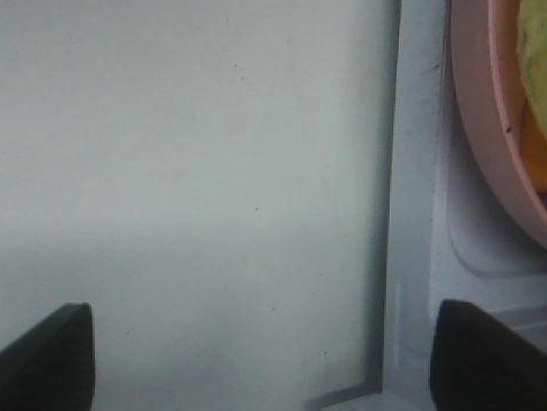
[request] How far off is the pink plate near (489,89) from whoever took this picture? Measure in inches. Number only.
[reply] 8.5
[request] State the lateral offset of the pink plate with respect to the gripper tips. Measure in inches. Number only. Use signs: + is right.
[reply] +3.4
[request] vertical gripper-frame offset to the pink plate? Measure in inches. Number only. Use signs: + is down.
[reply] -1.2
